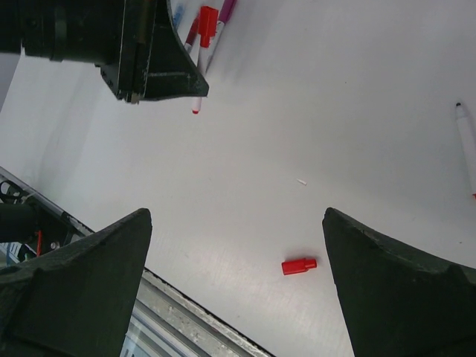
[request] After mirroring the image top-to-bottom, on which side of the gripper, left or right, would the red cap located at (294, 267) sit?
[reply] right
[request] Should a stitched panorama frame go on the left or right edge to reveal more space on the side of the gripper opposite the red cap located at (294, 267)?
[reply] left
